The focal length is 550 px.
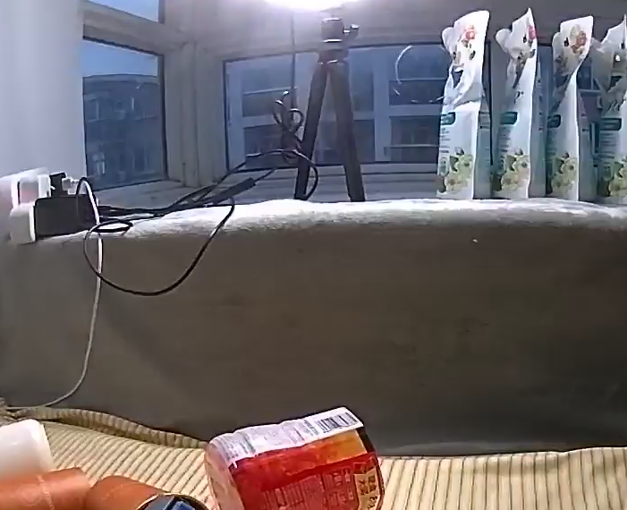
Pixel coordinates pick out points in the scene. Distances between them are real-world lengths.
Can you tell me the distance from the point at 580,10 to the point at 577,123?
0.72 metres

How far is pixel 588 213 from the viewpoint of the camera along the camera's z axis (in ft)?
1.37

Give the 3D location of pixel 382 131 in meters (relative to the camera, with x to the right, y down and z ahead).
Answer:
(0.150, -0.288, 1.248)

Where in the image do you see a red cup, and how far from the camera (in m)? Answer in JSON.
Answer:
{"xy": [297, 480], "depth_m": 0.299}

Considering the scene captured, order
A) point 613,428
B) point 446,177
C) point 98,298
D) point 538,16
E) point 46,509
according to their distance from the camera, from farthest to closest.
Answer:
1. point 538,16
2. point 446,177
3. point 98,298
4. point 613,428
5. point 46,509

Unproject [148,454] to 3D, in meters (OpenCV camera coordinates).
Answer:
(-0.155, 0.171, 0.459)

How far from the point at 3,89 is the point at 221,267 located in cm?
49.6

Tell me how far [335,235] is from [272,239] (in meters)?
0.06

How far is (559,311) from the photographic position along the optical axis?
1.402 feet

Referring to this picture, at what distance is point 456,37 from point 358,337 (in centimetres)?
38.0

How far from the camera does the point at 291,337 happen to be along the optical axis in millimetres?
491

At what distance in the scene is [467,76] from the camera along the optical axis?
0.59 metres

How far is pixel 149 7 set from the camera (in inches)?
46.39

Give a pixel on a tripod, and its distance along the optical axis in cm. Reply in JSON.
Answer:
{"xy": [334, 63], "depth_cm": 56.1}

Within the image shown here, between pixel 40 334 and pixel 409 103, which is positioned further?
pixel 409 103

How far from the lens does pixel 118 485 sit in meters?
0.32

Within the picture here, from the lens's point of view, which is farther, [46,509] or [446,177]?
[446,177]

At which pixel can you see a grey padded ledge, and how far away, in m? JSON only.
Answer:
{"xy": [418, 310], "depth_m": 0.459}

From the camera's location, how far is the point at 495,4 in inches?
43.49

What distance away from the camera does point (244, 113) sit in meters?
1.32
